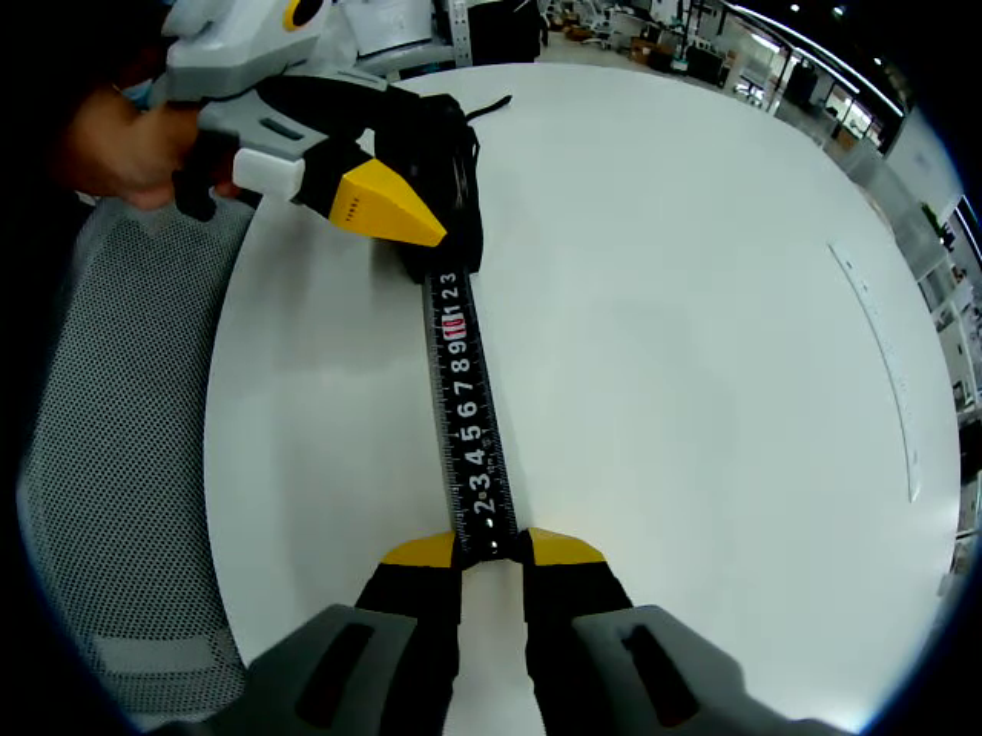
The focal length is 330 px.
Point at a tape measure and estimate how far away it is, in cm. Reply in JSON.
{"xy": [476, 474], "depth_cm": 11.9}
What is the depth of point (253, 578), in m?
0.116
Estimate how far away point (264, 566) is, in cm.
11.9
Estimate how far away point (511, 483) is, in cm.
13.3
